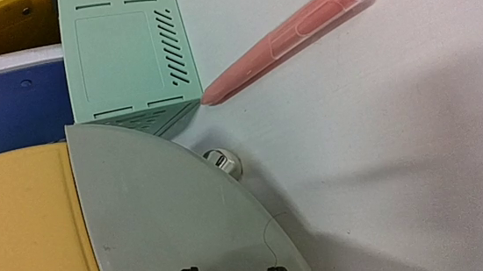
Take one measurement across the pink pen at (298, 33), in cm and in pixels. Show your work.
Real span ≈ 1.1 cm
Opposite edges: (287, 19), (305, 42)
Span in pixels = √((305 − 287)² + (42 − 19)²) = 29 px
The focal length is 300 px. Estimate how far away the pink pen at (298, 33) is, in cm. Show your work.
Depth = focal length × real span ÷ span in pixels = 300 × 1.1 ÷ 29 = 11.4 cm
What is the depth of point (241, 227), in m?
0.118
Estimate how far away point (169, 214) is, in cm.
11.7
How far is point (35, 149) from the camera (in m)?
0.134
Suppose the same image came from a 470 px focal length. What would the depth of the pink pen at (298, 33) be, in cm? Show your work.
Depth = focal length × real span ÷ span in pixels = 470 × 1.1 ÷ 29 = 17.8 cm
